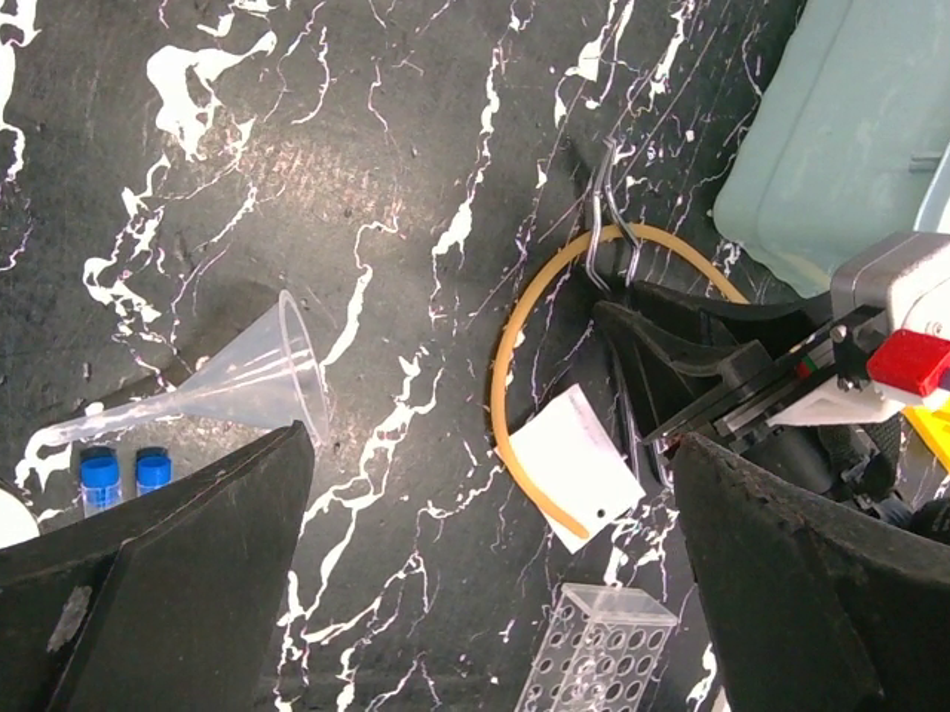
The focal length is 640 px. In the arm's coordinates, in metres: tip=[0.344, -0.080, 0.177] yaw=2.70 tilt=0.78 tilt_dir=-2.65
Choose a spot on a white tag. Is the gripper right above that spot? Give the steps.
White tag: pixel (567, 453)
Going straight down, the gripper lands at: (307, 315)
Offset right in the picture ≈ 0.141 m
Offset up in the picture ≈ -0.096 m
Picture right, in the arm's axes = (cos(yaw), sin(yaw)) = (cos(2.70), sin(2.70)) = (-0.904, 0.427)
Picture up, in the arm's axes = (-sin(yaw), cos(yaw)) = (-0.427, -0.904)
Move = offset right × picture right + offset up × picture up = 0.141 × (-0.904, 0.427) + (-0.096) × (-0.427, -0.904) = (-0.086, 0.147) m
New position = tip + move = (0.344, -0.080) + (-0.086, 0.147) = (0.258, 0.067) m
Distance to move = √((-0.086)² + 0.147²) = 0.170 m
Lined up (within 0.02 m)? 0.170 ≥ 0.02, so no
